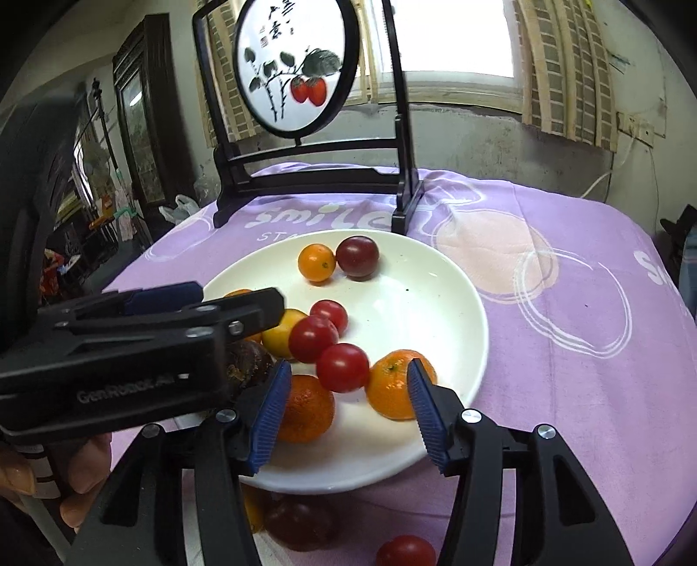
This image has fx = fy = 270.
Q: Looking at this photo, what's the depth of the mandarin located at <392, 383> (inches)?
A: 5.7 inches
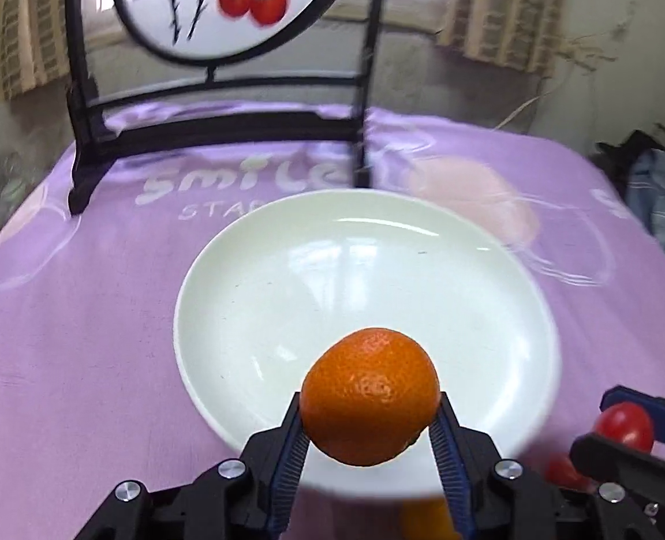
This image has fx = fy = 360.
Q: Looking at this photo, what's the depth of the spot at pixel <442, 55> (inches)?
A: 34.3 inches
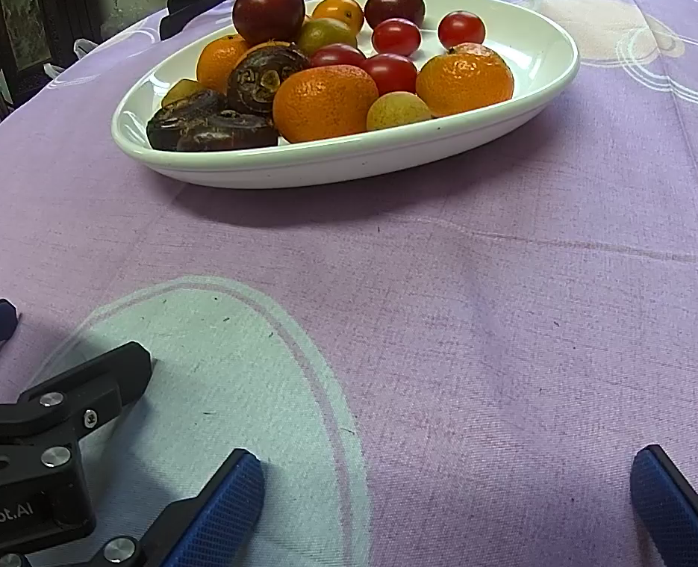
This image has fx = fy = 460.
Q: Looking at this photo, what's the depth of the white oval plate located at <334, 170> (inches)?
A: 6.3 inches
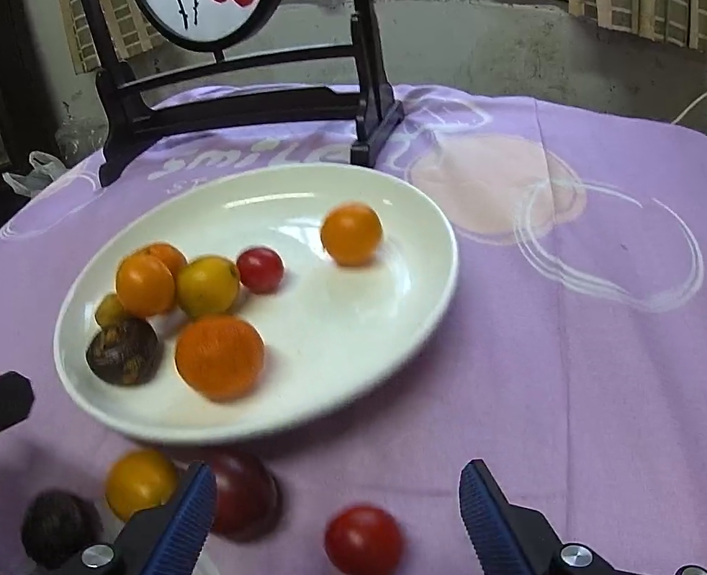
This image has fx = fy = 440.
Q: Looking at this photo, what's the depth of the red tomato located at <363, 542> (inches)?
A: 5.6 inches
